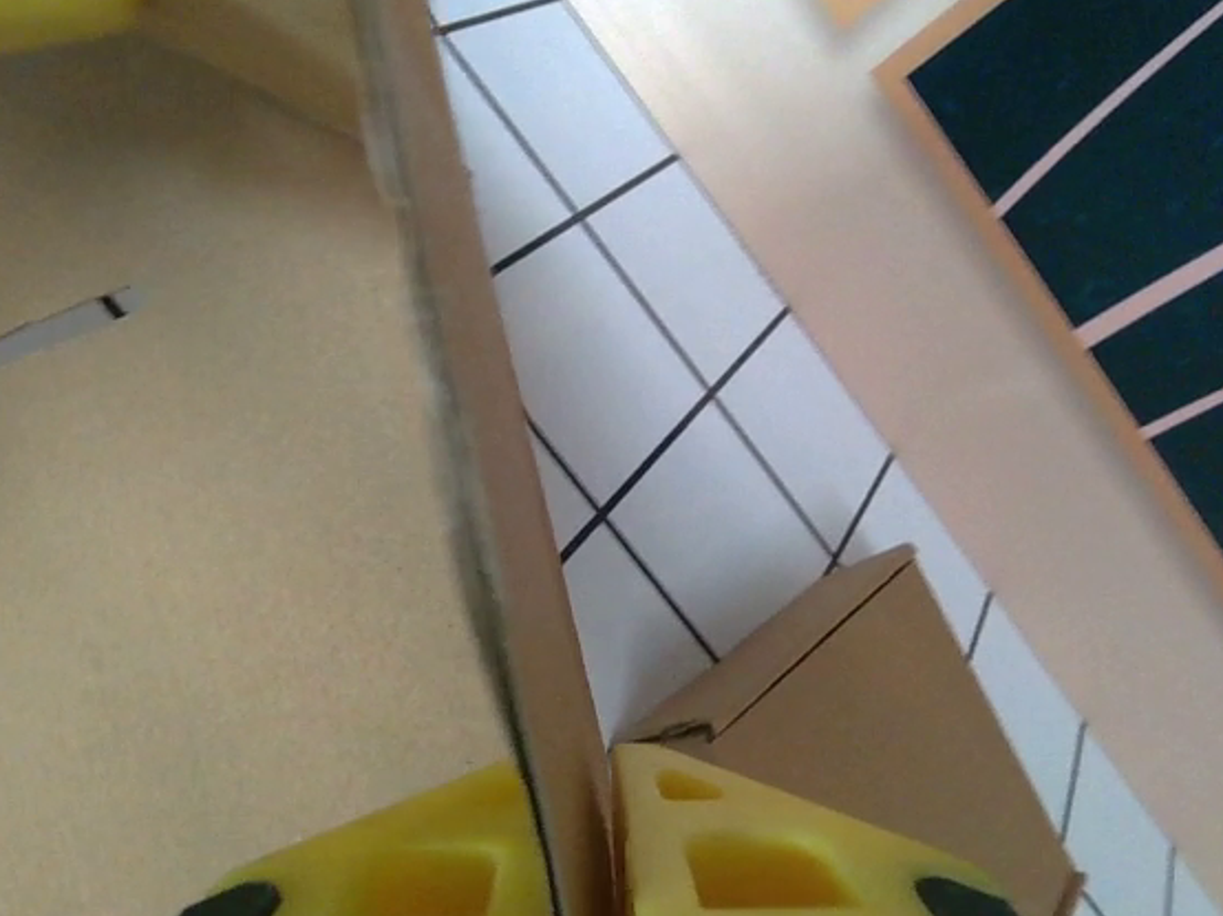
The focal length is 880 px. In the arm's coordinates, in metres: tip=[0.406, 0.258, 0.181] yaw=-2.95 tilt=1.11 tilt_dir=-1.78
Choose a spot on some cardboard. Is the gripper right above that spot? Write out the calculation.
Cardboard: pixel (848, 705)
Going straight down, the gripper lands at: (167, 885)
Gap right in the picture ≈ 0.202 m
Gap up in the picture ≈ 0.061 m
Picture right, in the arm's axes = (cos(yaw), sin(yaw)) = (cos(-2.95), sin(-2.95)) = (-0.982, -0.190)
Picture up, in the arm's axes = (-sin(yaw), cos(yaw)) = (0.190, -0.982)
Move = gap right × picture right + gap up × picture up = 0.202 × (-0.982, -0.190) + 0.061 × (0.190, -0.982) = (-0.187, -0.098) m
Target = tip + move = (0.406, 0.258) + (-0.187, -0.098) = (0.219, 0.160) m
Distance to move = √((-0.187)² + (-0.098)²) = 0.211 m
Lined up (within 0.02 m)? 0.211 ≥ 0.02, so no
